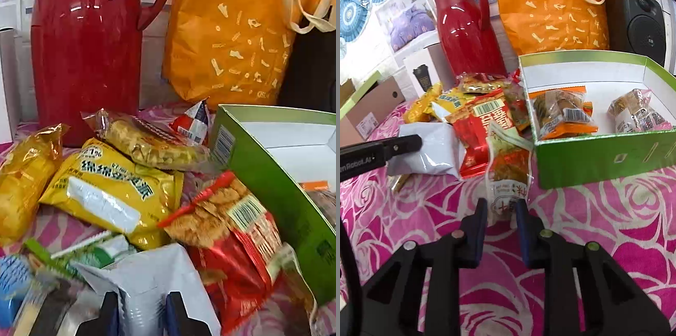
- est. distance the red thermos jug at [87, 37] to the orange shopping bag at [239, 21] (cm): 20.5
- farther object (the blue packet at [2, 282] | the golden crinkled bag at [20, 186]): golden crinkled bag
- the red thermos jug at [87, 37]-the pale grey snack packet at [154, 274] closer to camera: pale grey snack packet
